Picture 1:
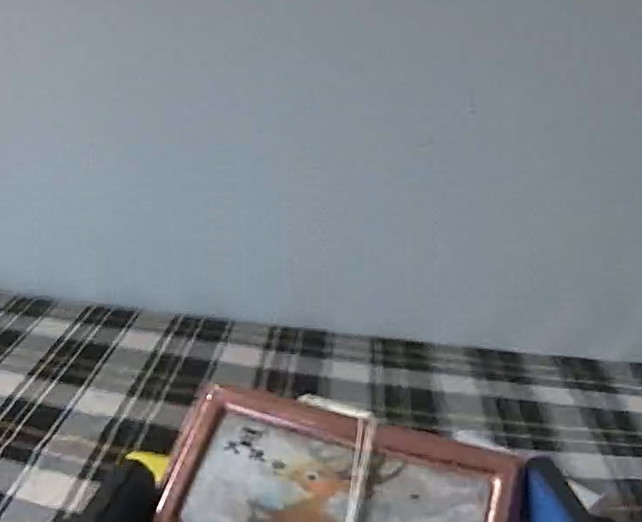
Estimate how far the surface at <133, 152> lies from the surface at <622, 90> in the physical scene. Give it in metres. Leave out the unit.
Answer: 0.333
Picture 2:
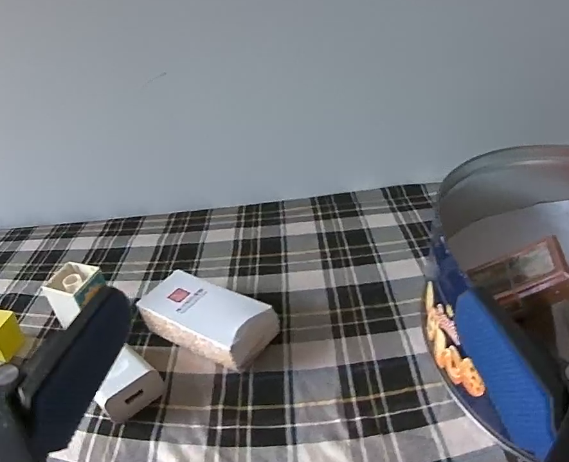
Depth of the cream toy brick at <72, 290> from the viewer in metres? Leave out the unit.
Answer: 0.227
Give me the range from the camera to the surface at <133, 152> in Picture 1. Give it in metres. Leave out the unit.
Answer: 0.348
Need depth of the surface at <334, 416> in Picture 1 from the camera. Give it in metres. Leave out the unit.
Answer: 0.109
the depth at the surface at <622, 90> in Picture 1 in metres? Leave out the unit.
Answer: 0.311
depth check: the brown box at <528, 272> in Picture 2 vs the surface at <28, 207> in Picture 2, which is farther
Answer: surface at <28, 207> in Picture 2
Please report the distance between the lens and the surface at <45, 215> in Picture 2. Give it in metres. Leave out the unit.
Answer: 0.384
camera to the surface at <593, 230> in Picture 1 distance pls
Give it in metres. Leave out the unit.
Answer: 0.346
